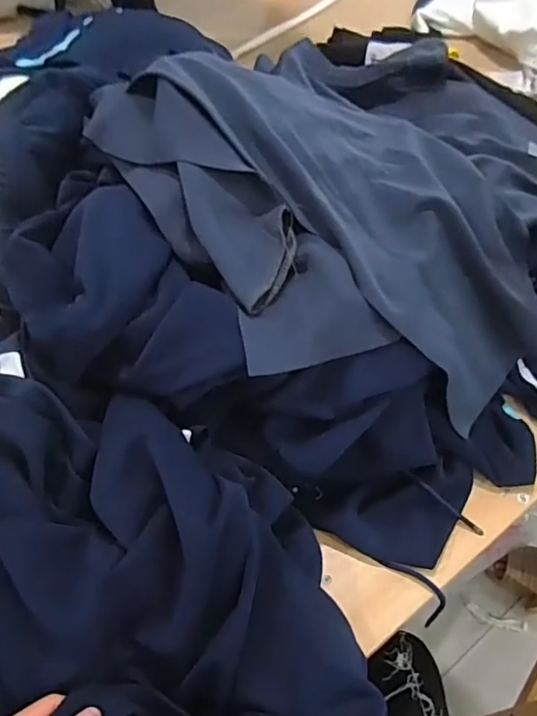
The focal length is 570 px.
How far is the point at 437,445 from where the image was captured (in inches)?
20.26

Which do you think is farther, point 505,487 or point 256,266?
point 505,487

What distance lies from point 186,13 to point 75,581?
3.669 ft

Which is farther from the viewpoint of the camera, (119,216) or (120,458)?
(119,216)

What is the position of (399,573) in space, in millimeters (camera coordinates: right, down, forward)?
(119, 195, 480)

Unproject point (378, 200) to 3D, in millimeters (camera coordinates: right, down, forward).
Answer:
(104, -141, 536)

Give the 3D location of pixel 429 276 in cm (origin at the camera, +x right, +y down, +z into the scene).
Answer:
(14.7, -7.1, 51.1)

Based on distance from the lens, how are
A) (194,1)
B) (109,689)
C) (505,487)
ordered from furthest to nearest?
(194,1) > (505,487) > (109,689)

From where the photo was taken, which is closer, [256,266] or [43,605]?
[43,605]

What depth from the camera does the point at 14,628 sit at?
0.406 meters

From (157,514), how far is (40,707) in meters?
0.154

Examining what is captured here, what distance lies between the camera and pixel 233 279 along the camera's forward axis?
1.544ft

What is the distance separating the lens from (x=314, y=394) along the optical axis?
18.62 inches

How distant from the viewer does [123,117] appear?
541 mm

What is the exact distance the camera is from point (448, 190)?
567mm

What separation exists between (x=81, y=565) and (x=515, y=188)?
643mm

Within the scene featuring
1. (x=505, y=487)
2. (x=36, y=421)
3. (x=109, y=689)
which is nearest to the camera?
(x=109, y=689)

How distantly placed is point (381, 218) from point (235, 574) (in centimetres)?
33.6

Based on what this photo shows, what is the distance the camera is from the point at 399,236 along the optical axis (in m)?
0.522

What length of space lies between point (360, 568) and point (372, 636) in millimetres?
61

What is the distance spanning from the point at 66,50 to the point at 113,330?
1.217ft

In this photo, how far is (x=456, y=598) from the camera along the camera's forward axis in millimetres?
1159

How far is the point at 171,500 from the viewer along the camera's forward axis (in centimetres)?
41.8
